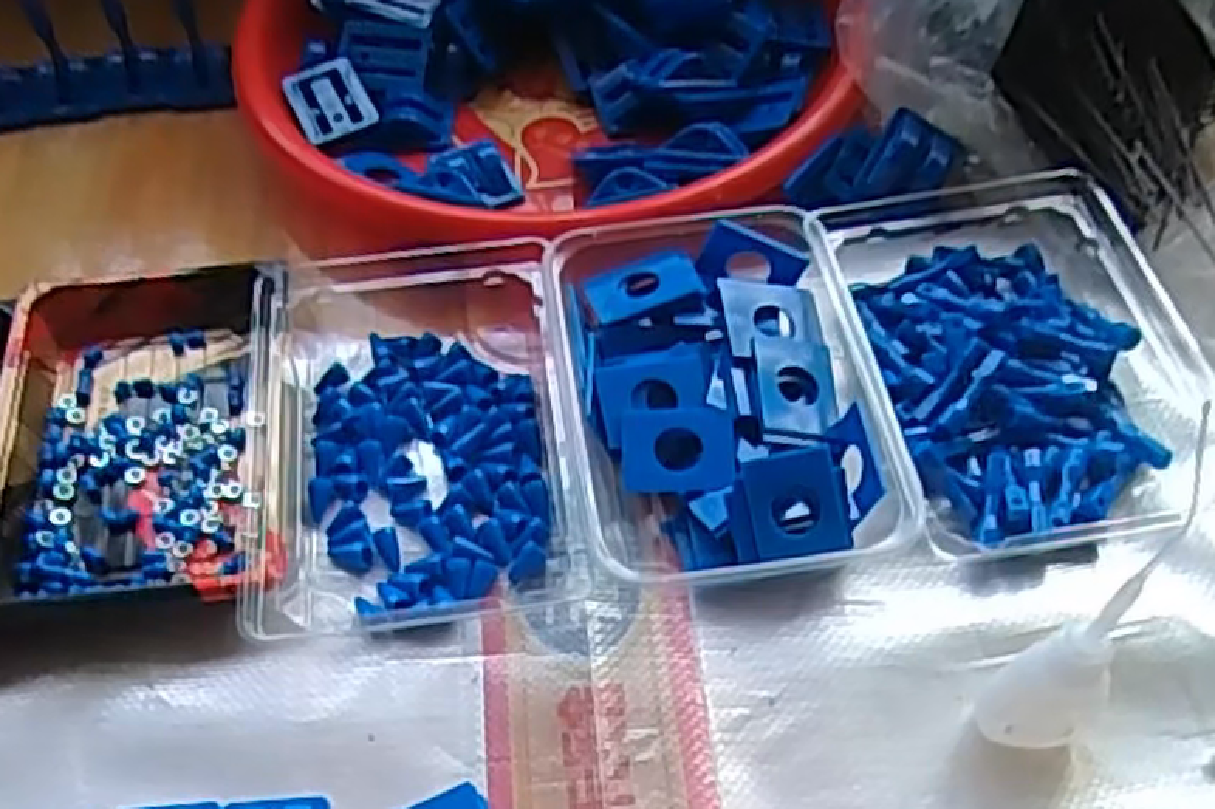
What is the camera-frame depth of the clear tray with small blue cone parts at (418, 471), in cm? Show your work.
Edge pixels: (423, 250), (423, 629)
Actual size parallel to the image plane ~ 14.5 cm
Apparent size = 629 - 250 = 379 px
Focal length ~ 1130 px
Depth = focal length * actual size / apparent size = 1130 * 14.5 / 379 = 43.2 cm
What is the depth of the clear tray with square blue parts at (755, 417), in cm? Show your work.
Edge pixels: (693, 217), (764, 576)
Actual size parallel to the image plane ~ 13.8 cm
Apparent size = sqrt((764 - 693)**2 + (576 - 217)**2) = 366 px
Depth = focal length * actual size / apparent size = 1130 * 13.8 / 366 = 42.6 cm
